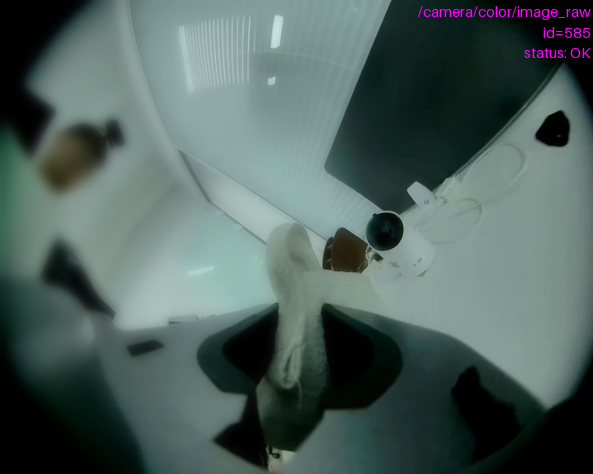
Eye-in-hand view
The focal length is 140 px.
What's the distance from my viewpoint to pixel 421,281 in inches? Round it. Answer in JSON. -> {"value_in": 7}
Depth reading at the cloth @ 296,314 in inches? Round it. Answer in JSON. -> {"value_in": 3}
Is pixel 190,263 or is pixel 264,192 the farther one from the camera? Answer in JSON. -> {"value": "pixel 190,263"}
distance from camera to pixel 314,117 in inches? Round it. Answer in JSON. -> {"value_in": 12}
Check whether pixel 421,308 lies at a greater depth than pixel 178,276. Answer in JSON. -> {"value": false}
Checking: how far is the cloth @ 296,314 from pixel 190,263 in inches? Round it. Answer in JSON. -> {"value_in": 81}
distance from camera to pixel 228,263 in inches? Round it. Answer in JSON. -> {"value_in": 63}
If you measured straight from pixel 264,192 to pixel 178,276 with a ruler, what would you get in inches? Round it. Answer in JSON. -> {"value_in": 70}
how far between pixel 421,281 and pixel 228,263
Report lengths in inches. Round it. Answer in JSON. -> {"value_in": 71}
